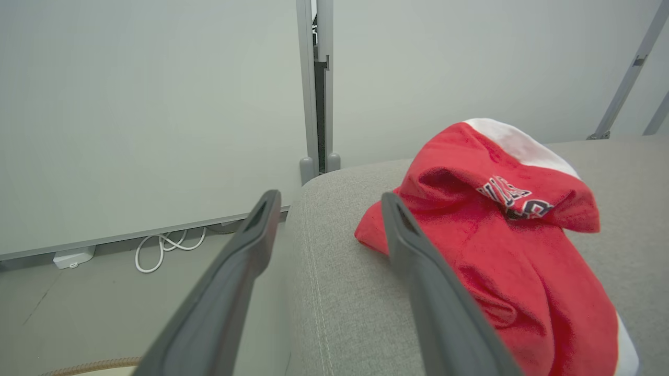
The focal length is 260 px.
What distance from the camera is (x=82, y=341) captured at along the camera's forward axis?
1.751ft

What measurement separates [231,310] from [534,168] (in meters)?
0.23

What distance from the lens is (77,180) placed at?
0.59 metres

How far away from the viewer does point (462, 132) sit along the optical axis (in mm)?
234

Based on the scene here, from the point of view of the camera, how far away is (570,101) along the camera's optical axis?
82.7 centimetres

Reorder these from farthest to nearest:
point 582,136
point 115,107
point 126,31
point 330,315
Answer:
point 582,136 > point 115,107 > point 126,31 > point 330,315

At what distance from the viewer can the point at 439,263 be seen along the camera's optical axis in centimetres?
7.4

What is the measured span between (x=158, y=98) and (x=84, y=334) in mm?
565

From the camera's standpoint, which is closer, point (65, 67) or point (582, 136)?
point (65, 67)

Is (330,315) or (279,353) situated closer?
(330,315)

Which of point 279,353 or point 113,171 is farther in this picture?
point 113,171

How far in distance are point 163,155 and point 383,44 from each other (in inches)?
23.54

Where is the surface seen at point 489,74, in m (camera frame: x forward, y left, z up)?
(0.706, -0.441, 0.310)

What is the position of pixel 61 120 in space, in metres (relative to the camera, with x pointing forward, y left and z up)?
(0.519, 0.585, 0.139)

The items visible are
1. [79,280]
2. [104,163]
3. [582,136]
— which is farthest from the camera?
[582,136]

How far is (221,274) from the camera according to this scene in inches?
2.76

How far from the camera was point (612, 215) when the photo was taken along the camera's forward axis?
30.7 cm

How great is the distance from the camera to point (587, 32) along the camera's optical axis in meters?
0.69

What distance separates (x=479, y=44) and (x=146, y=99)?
0.81 metres

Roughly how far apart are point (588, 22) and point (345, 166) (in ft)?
2.63

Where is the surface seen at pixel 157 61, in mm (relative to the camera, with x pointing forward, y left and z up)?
(513, 362, 255)

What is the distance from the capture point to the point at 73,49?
46.3 cm

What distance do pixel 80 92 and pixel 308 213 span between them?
555mm
